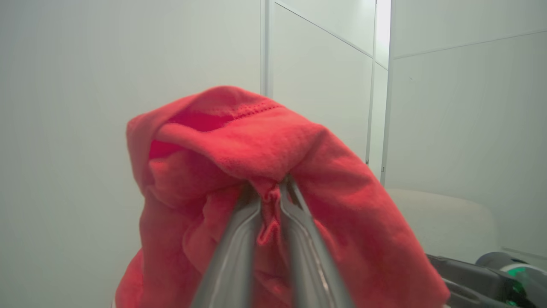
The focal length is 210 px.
Q1. Which is closest to the camera between point 53,115 and point 375,194?
A1. Point 375,194

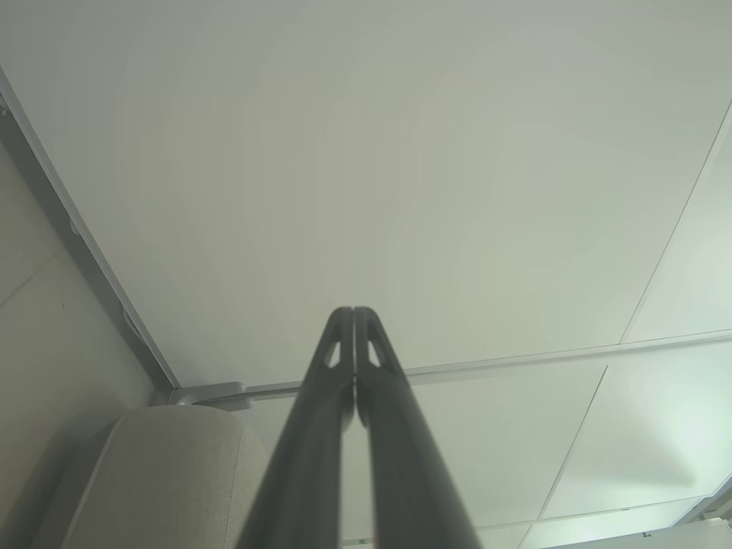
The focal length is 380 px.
Q2. Which is closest to the camera between point 19,382 and point 699,277?
A2. Point 19,382

